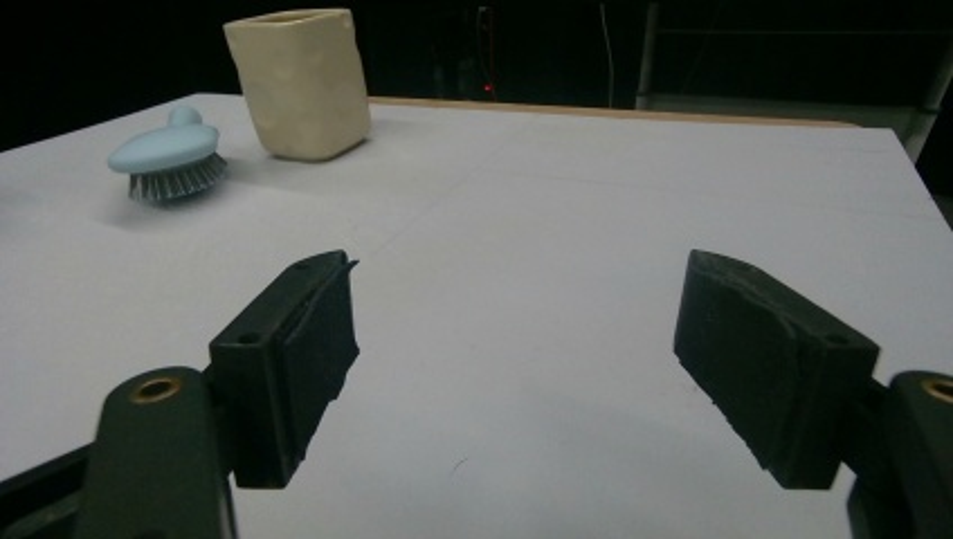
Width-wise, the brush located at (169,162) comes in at 5.3cm.
